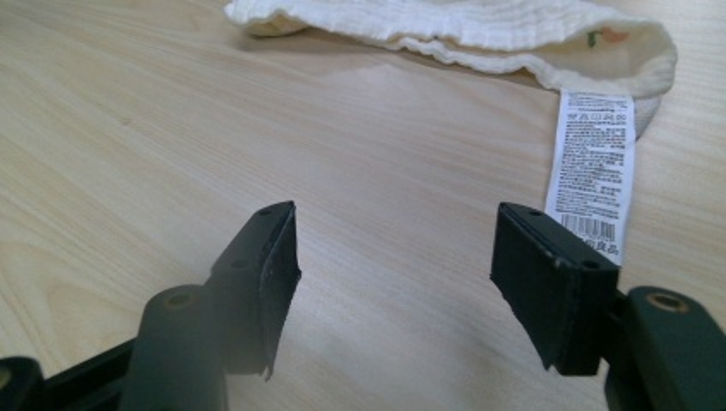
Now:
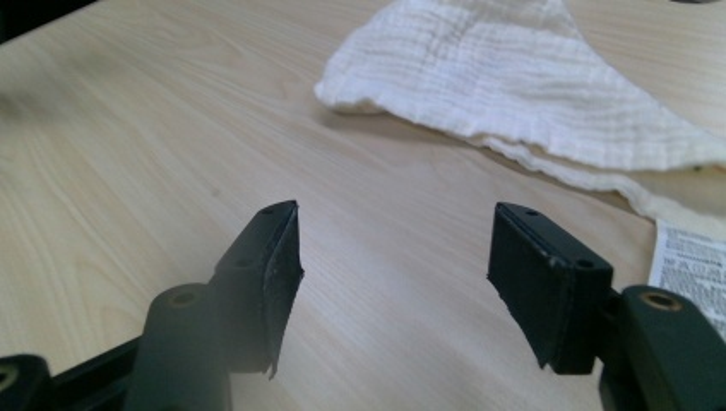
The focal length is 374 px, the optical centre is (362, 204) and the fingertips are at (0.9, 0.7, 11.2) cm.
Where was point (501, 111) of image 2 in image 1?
[415, 16]
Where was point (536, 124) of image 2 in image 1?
[448, 21]
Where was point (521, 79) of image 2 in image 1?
out of view
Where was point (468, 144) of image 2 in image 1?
[385, 49]
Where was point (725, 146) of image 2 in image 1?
[608, 10]
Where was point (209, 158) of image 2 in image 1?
[117, 92]
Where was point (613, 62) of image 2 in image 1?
out of view
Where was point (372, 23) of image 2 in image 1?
out of view
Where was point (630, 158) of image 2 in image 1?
[534, 36]
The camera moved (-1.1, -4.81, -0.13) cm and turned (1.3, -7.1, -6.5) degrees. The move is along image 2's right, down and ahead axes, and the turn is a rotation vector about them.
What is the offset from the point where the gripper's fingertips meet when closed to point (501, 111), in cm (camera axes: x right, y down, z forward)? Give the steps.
Same point in image 1: (415, 16)
Lens distortion: small
Without the rotation = (415, 16) rotated by (-1.3, 7.1, 6.5) degrees = (484, 31)
Disparity in y = 31 - 111 = -80 px
Pixels from centre = 31 - 204 = -173 px
Depth = (focal length · move down - pixels from centre · move ahead) / disparity = (374 · (-4.81) - (-173) · (-0.13)) / (-80) = (-1798.94 - 22.49) / (-80) = -1821.43 / (-80) = 22.8 cm
Right of the camera = (x - centre x) · depth / focal length = (501 - 362) · 22.8 / 374 = 8.5 cm
Down from the camera = (y - centre y) · depth / focal length = (111 - 204) · 22.8 / 374 = -5.7 cm
Offset = (right, down, depth) - fingertips = (8.5, -5.7, 22.8) - (0.9, 0.7, 11.2) = (7.6, -6.4, 11.6) cm
Between the fingers? no
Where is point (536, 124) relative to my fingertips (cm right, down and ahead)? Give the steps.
Same point in image 1: (448, 21)
Lens distortion: small
Without the rotation = (448, 21) rotated by (-1.3, 7.1, 6.5) degrees = (518, 38)
Disparity in y = 38 - 124 = -86 px
Pixels from centre = 38 - 204 = -166 px
Depth = (focal length · move down - pixels from centre · move ahead) / disparity = (374 · (-4.81) - (-166) · (-0.13)) / (-86) = (-1798.94 - 21.58) / (-86) = -1820.52 / (-86) = 21.2 cm
Right of the camera ≈ 10.0 cm
Down from the camera ≈ -4.6 cm
Offset = (right, down, depth) - fingertips = (10.0, -4.6, 21.2) - (0.9, 0.7, 11.2) = (9.1, -5.3, 10.0) cm
Between the fingers? no
